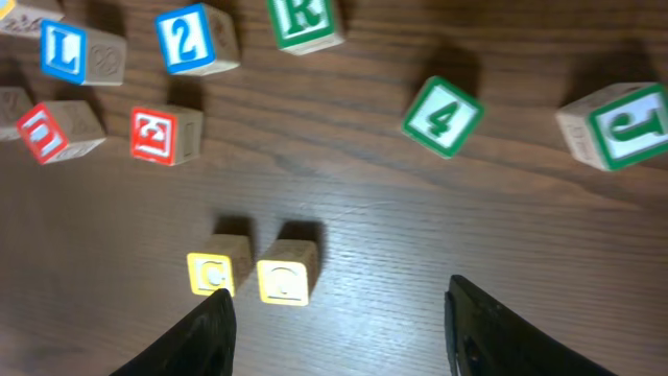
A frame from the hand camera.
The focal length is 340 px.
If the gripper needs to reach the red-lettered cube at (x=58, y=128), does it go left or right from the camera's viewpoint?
left
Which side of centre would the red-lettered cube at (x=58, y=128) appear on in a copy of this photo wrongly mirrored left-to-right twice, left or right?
left
